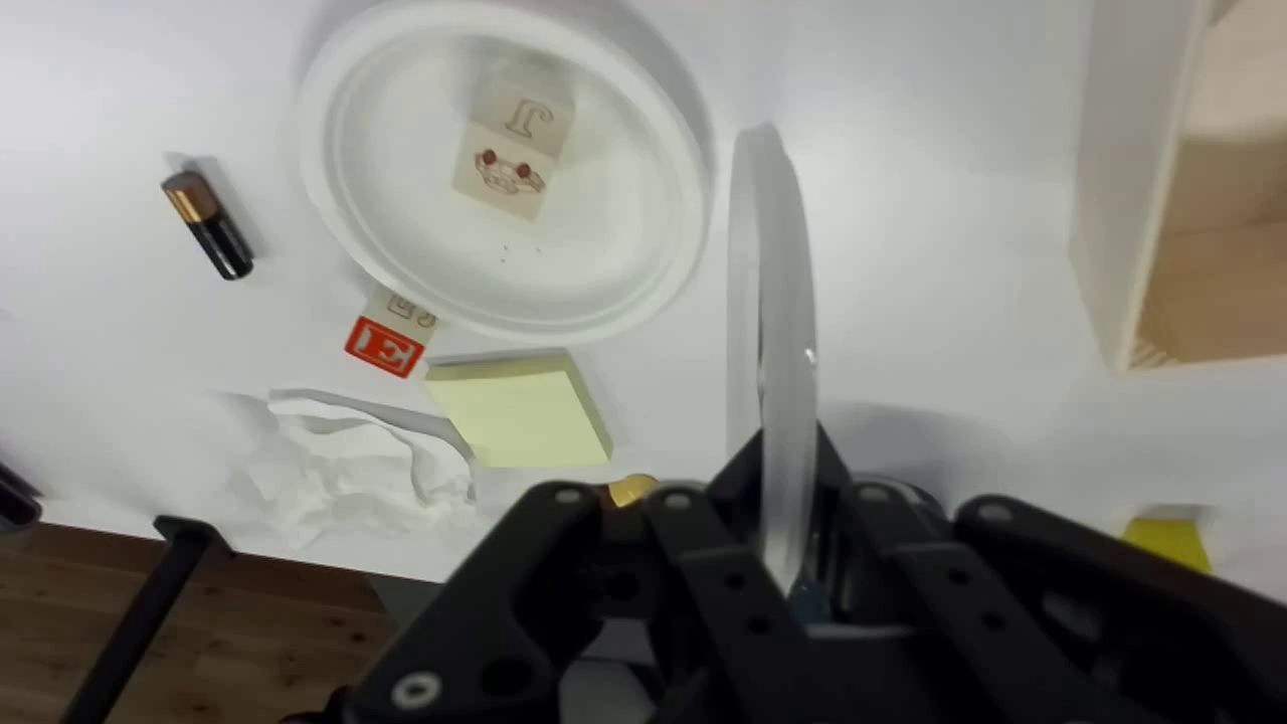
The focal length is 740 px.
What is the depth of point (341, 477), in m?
0.448
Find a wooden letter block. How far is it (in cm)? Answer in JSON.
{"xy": [513, 151], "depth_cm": 24.5}
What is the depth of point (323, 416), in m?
0.415
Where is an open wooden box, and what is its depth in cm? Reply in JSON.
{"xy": [1131, 202], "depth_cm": 20.7}
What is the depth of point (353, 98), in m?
0.262
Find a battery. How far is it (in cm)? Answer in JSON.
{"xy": [209, 226], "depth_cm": 30.3}
